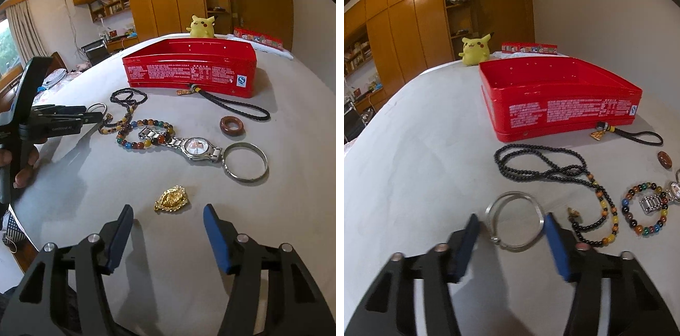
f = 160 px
What's the distance to the yellow Pikachu plush located at 474,49 from the camera position? Report lengths in cm. 54
For the spot at 419,99 and the flat red packet located at 528,48, which is farther from the camera? flat red packet located at 528,48
Could you estimate how far the red tin box located at 553,103 is from the camera? Report lengths in cm. 16
